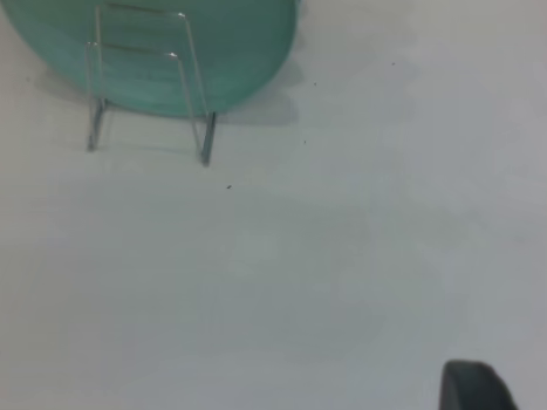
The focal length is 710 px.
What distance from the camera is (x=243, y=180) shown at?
1.697 ft

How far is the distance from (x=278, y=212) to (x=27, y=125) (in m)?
0.20

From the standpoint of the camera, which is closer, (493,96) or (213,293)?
(213,293)

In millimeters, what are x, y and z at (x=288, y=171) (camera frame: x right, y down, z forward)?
(11, -25, 524)

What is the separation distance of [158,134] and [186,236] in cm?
9.2

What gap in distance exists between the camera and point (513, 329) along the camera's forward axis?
0.46 meters

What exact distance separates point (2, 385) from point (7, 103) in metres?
0.22

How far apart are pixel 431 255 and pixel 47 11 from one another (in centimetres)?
31.3

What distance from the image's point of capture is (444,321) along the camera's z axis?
464 millimetres

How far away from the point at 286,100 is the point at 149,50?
0.11 meters

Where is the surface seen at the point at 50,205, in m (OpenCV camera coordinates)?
(-0.155, 0.001, 0.497)

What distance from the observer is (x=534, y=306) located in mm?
474

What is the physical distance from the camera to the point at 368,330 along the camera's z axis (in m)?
0.46

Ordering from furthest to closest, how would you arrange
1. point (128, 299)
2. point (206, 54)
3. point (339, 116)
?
1. point (339, 116)
2. point (206, 54)
3. point (128, 299)

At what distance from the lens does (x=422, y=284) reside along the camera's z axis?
47.9cm

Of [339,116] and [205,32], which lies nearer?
[205,32]

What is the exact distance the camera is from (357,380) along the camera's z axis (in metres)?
0.44

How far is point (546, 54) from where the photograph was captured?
605mm

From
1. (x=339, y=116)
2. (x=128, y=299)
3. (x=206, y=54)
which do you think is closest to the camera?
(x=128, y=299)

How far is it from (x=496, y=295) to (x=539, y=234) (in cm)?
6.2

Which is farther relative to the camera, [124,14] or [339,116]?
[339,116]

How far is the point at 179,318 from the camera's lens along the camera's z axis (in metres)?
0.46

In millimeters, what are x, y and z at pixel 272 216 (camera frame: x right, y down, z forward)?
(-1, 8, 502)
